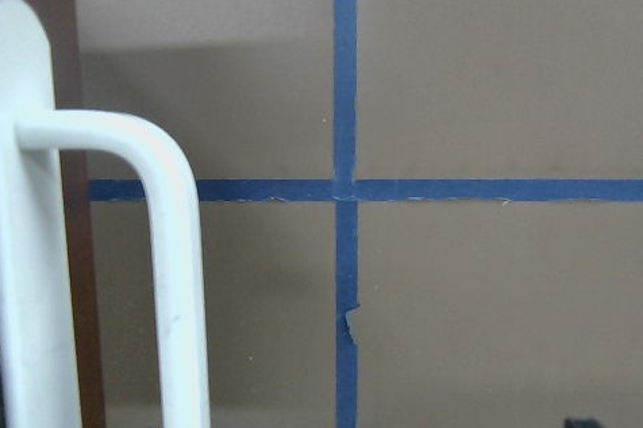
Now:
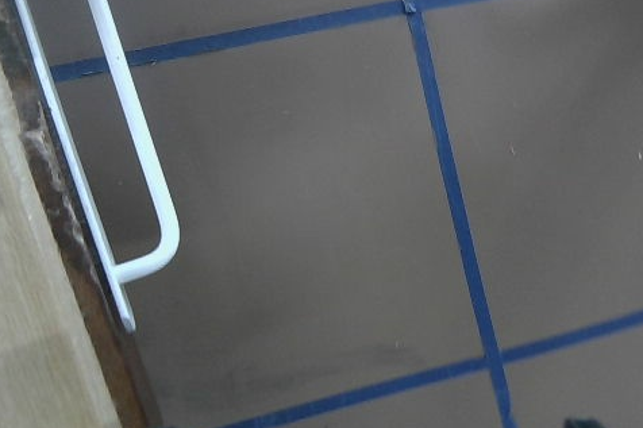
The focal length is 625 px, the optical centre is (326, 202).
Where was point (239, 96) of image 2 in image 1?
[609, 273]
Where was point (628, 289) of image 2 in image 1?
out of view
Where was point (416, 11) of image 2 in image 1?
out of view
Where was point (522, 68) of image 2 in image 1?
out of view
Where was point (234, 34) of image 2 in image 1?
[626, 186]
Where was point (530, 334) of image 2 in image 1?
out of view
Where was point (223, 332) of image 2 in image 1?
out of view
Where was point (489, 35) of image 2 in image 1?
out of view
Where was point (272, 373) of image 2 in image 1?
out of view
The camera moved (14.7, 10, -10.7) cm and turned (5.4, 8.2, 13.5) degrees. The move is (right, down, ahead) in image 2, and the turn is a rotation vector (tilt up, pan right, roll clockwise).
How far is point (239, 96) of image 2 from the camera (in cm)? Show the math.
Match in image 1: (609, 273)
Lens distortion: small
Corrected for the turn = (609, 273) rotated by (-5.4, -8.2, -13.5) degrees = (525, 272)
Disparity in x = 525 - 239 = 286 px
Pixels from centre = 525 - 326 = 199 px
Depth = (focal length * move right - pixels from centre * move ahead) / disparity = (625 * 14.7 - 199 * (-10.7)) / 286 = (9187.5 - (-2129.3)) / 286 = 11316.8 / 286 = 39.6 cm
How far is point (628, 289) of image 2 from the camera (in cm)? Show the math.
Match in image 1: out of view, so can't triangulate
Depth by eye ~ 43.2 cm
